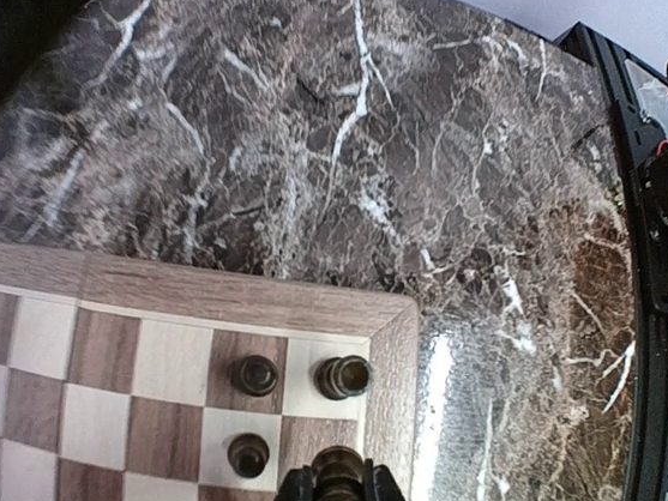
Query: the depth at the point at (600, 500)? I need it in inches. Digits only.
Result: 7.1
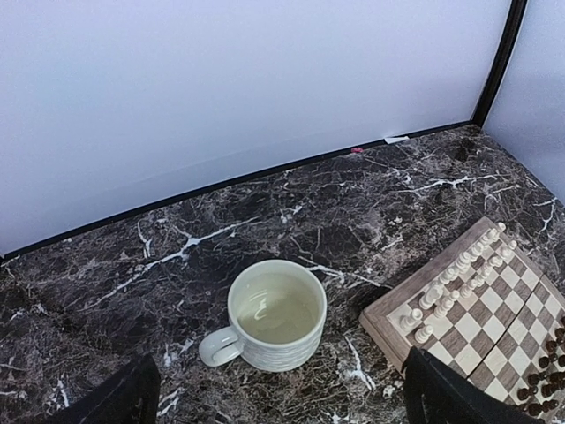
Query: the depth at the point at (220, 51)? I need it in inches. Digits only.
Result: 14.2
